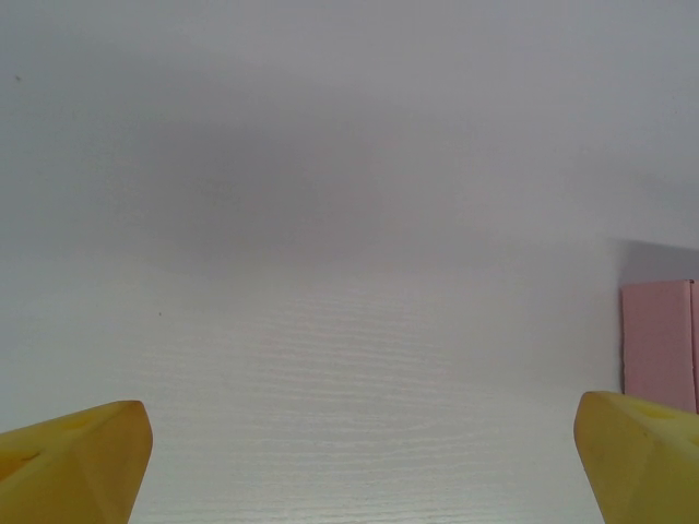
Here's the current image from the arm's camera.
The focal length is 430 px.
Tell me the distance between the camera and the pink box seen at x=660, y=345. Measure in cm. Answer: 23.0
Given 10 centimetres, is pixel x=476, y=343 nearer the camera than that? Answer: no
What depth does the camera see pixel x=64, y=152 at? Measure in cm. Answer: 19.7
